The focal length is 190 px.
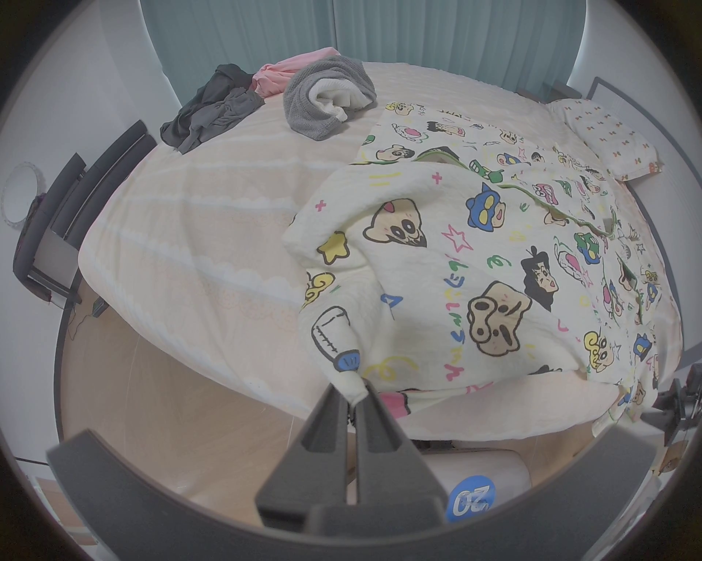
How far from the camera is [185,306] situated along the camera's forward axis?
13.6 cm

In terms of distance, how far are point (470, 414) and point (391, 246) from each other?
12.6 cm

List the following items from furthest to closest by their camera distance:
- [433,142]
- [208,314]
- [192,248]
[433,142]
[192,248]
[208,314]

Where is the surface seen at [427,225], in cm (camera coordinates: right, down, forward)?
(5.3, -3.8, 12.3)

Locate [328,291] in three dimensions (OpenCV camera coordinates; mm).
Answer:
(-13, 6, 111)

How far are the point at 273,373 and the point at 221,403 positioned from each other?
60.8 centimetres

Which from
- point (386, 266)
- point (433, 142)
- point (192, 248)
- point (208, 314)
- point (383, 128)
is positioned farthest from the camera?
point (383, 128)

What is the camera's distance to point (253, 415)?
0.460 metres

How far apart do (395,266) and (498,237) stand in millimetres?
101

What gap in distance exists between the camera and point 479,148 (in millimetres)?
197

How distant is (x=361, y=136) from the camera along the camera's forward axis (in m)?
0.226

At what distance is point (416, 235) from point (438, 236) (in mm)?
19

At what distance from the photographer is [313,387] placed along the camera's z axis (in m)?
0.113

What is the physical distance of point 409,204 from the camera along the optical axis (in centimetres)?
11.8

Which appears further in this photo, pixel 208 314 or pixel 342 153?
pixel 342 153

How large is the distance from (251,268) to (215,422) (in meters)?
0.662

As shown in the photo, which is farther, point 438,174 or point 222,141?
point 222,141

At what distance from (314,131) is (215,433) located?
0.833 m

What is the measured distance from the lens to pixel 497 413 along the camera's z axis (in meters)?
0.096

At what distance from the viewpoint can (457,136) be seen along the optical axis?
0.213 metres

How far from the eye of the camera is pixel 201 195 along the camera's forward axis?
0.634ft

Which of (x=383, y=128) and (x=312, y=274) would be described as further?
(x=383, y=128)

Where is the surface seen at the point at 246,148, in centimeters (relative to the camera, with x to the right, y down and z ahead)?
(-16.5, -21.1, 24.0)
